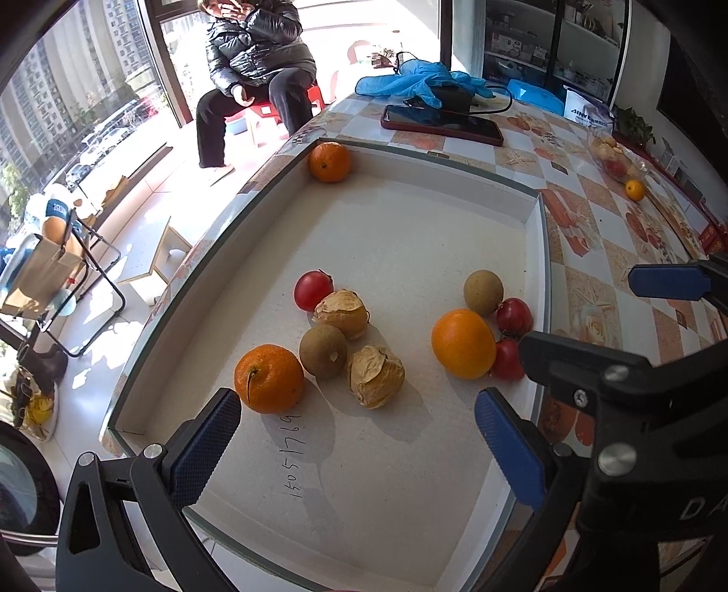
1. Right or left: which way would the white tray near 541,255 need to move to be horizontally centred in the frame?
left
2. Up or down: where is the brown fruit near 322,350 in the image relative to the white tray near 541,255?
down
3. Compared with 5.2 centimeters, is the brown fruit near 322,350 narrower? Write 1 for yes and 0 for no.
1
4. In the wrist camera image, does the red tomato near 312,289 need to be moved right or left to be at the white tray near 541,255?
right
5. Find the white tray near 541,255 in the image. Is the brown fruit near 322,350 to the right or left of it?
left
